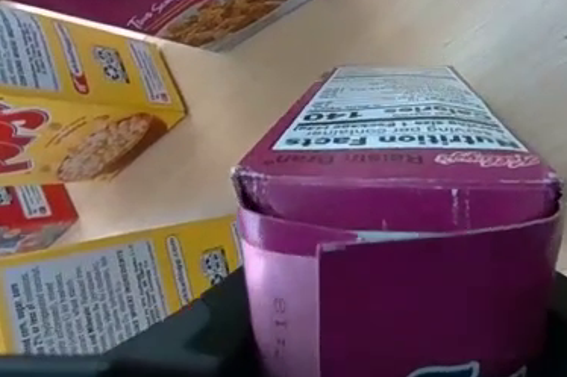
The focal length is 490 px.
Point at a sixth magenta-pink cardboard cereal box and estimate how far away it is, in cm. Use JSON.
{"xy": [400, 255], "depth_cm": 5.3}
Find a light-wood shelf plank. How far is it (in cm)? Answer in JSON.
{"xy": [526, 65], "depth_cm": 17.6}
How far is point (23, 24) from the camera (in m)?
0.184
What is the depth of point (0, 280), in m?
0.124
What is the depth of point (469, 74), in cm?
18.5
